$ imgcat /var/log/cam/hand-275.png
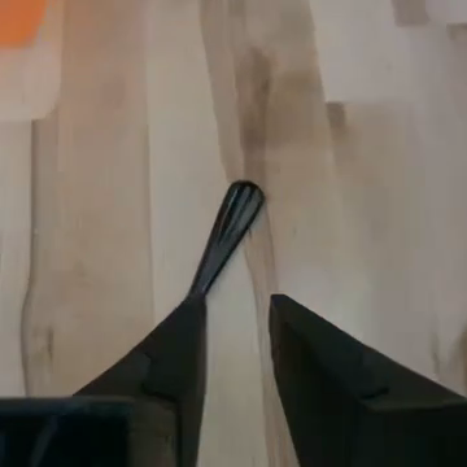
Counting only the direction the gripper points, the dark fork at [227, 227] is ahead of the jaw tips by 83mm.
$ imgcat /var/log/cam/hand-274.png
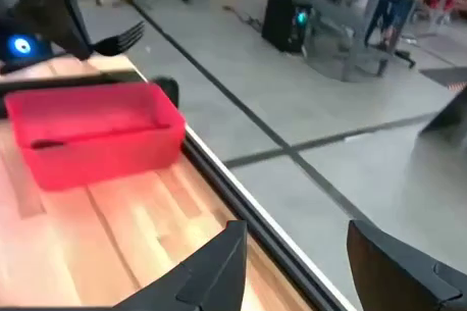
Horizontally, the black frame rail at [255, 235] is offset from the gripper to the left.
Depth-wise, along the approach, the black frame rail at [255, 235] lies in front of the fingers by 251mm.
